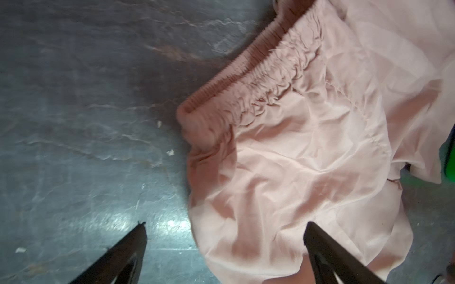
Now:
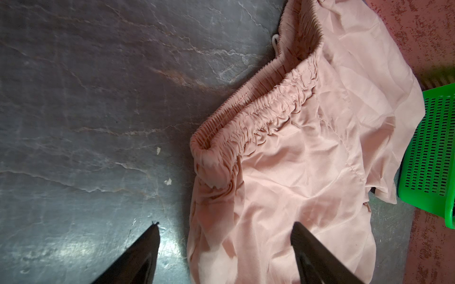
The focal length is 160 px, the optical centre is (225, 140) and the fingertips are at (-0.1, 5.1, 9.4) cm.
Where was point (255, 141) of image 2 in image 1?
[253, 111]
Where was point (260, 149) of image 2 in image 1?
[259, 120]
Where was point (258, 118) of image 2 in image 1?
[256, 88]
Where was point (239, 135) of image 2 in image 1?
[233, 105]
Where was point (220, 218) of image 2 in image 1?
[204, 176]
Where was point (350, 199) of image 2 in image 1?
[371, 174]
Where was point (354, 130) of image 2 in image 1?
[374, 95]
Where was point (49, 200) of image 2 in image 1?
[73, 165]
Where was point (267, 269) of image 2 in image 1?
[273, 238]
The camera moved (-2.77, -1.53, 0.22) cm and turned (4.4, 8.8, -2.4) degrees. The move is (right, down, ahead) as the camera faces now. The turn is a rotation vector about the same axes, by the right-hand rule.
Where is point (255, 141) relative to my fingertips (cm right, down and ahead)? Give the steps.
Match in image 1: (253, 111)
Lens distortion: small
Without the rotation = (253, 111) rotated by (-4.4, -8.8, 2.4) degrees = (229, 125)
Disparity in x = 229 - 255 = -26 px
Pixels from centre = 229 - 225 = 4 px
Depth = (focal length × move right - pixels from centre × move ahead) / disparity = (160 × (-2.77) - 4 × 0.22) / (-26) = (-443.2 - 0.88) / (-26) = -444.08 / (-26) = 17.1 cm
Right of the camera = (x - centre x) × depth / focal length = (255 - 225) × 17.1 / 160 = 3.2 cm
Down from the camera = (y - centre y) × depth / focal length = (141 - 140) × 17.1 / 160 = 0.1 cm
From the fingertips = (right, down, depth) - fingertips = (3.2, 0.1, 17.1) - (-0.1, 5.1, 9.4) = (3.3, -5.0, 7.7) cm
Would closing now pinch that exact spot? no
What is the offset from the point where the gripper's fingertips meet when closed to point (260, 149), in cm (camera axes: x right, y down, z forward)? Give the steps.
Match in image 1: (259, 120)
Lens distortion: small
Without the rotation = (259, 120) rotated by (-4.4, -8.8, 2.4) degrees = (234, 134)
Disparity in x = 234 - 260 = -26 px
Pixels from centre = 234 - 225 = 9 px
Depth = (focal length × move right - pixels from centre × move ahead) / disparity = (160 × (-2.77) - 9 × 0.22) / (-26) = (-443.2 - 1.98) / (-26) = -445.18 / (-26) = 17.1 cm
Right of the camera = (x - centre x) × depth / focal length = (260 - 225) × 17.1 / 160 = 3.7 cm
Down from the camera = (y - centre y) × depth / focal length = (149 - 140) × 17.1 / 160 = 1.0 cm
From the fingertips = (right, down, depth) - fingertips = (3.7, 1.0, 17.1) - (-0.1, 5.1, 9.4) = (3.8, -4.1, 7.7) cm
Would closing now pinch that exact spot? no
